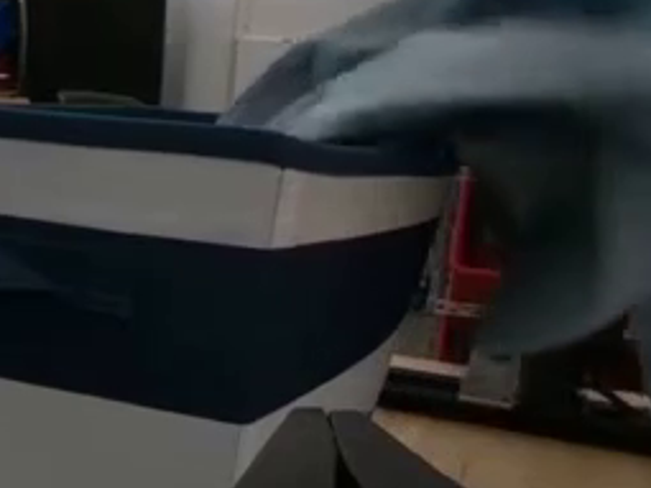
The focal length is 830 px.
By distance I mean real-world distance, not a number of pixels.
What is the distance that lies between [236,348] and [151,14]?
3.653 m

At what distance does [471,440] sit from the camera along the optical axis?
707 millimetres

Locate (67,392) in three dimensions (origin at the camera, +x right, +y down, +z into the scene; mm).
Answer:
(-97, 55, 299)

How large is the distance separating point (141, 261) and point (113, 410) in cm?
6.1

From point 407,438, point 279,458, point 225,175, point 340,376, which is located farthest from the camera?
point 407,438

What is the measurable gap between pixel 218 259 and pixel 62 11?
11.539ft

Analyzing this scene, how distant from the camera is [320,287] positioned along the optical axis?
12.28 inches

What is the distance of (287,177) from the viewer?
267 mm

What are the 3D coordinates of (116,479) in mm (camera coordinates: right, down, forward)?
(-81, 90, 307)

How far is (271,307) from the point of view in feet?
0.927

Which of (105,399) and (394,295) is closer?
(105,399)

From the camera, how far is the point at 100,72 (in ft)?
11.598

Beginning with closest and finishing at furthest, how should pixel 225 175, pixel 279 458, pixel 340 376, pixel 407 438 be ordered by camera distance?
1. pixel 279 458
2. pixel 225 175
3. pixel 340 376
4. pixel 407 438

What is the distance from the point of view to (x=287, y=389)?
0.316m

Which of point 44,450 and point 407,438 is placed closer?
point 44,450

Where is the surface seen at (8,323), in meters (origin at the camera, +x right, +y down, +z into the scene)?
(-0.118, 0.029, 0.298)

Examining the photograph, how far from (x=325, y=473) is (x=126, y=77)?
145.47 inches

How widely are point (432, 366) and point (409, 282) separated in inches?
17.46

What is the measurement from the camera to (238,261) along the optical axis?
0.895 ft

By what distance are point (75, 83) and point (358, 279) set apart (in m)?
3.373

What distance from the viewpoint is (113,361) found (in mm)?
293

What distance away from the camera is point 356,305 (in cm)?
35.8
